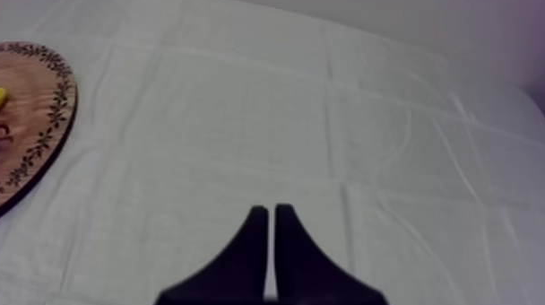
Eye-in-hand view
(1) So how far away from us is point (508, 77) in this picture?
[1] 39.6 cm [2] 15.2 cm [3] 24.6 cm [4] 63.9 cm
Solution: [4]
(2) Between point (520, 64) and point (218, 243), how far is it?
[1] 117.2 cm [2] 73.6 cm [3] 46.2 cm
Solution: [2]
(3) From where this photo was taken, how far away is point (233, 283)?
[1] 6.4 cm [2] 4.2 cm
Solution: [1]
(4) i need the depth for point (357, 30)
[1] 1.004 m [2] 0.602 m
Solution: [2]
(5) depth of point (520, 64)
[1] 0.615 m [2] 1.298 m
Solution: [1]
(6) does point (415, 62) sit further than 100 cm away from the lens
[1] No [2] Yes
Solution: [1]
